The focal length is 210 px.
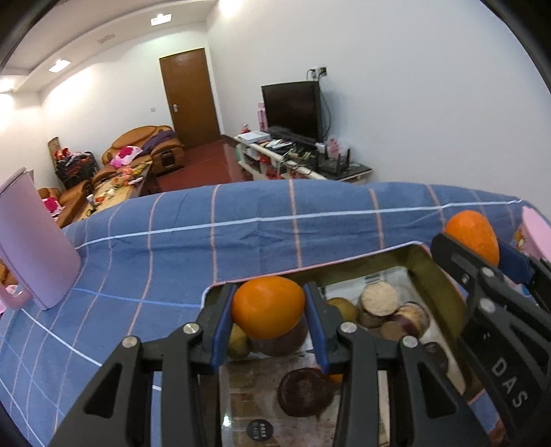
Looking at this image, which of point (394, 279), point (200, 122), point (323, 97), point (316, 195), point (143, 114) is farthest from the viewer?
point (200, 122)

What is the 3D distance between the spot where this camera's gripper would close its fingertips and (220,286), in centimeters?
4.9

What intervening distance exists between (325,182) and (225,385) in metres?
0.23

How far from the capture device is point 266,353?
13.6 centimetres

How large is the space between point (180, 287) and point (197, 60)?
177.47 inches

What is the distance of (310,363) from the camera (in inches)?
5.60

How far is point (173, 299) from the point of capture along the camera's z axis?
0.671 ft

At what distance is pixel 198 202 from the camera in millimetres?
240

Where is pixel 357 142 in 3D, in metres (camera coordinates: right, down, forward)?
(0.576, -0.603, 1.190)

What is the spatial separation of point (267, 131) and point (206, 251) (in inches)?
77.22

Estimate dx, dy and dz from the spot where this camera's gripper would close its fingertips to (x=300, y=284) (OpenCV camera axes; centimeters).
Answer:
(2.7, 0.8, 4.6)

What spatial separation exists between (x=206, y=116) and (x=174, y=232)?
4264 mm

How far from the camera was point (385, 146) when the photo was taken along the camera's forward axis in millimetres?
1019

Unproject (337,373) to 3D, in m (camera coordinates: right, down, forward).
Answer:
(0.026, 0.054, 0.066)

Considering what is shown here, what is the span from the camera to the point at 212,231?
22.6cm

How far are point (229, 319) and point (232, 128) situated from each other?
381.4 centimetres

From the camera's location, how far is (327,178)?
3.588 feet

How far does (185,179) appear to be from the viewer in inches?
101.35

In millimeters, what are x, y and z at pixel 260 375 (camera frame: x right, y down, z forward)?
(-7, 110, 139)

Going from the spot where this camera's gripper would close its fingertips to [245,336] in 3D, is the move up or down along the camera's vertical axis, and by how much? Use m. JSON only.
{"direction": "down", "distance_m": 0.042}

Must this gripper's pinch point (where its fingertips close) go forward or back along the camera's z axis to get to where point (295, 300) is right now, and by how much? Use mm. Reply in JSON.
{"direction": "back", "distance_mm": 29}

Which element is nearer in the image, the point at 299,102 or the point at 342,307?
the point at 342,307

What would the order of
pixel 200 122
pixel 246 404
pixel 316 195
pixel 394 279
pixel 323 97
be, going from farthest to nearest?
pixel 200 122 → pixel 323 97 → pixel 316 195 → pixel 394 279 → pixel 246 404

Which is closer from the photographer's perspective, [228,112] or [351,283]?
[351,283]

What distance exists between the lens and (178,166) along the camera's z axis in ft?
9.45

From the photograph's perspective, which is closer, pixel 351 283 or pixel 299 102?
pixel 351 283

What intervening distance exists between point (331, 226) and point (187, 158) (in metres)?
3.70
